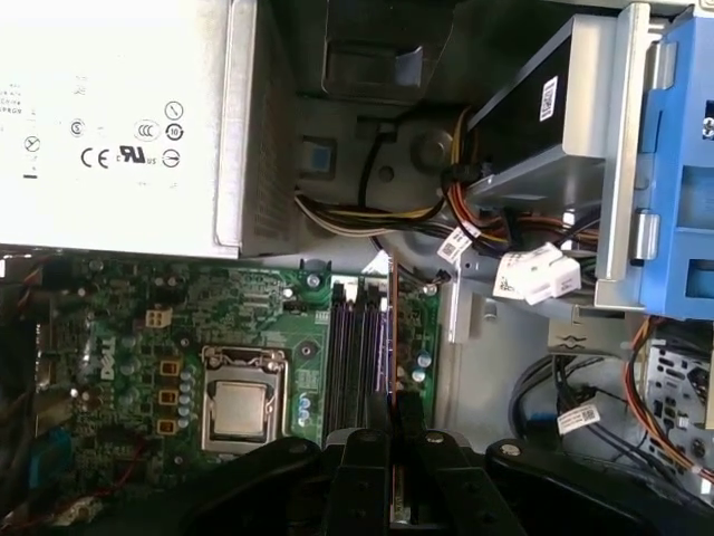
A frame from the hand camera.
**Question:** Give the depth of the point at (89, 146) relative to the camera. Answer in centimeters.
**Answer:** Approximately 12.5 centimeters.

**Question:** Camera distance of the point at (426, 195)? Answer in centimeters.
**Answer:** Approximately 28.2 centimeters.

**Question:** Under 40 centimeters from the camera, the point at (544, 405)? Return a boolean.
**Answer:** True

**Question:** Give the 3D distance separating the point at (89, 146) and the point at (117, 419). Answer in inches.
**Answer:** Approximately 8.2 inches.

